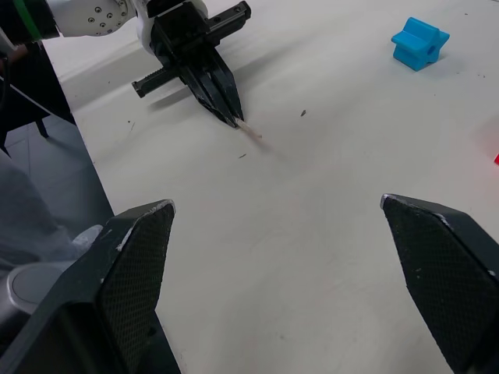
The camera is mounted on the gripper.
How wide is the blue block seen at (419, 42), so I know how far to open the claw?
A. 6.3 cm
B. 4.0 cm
B.
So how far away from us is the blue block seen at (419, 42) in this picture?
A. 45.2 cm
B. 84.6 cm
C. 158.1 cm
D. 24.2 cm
D.
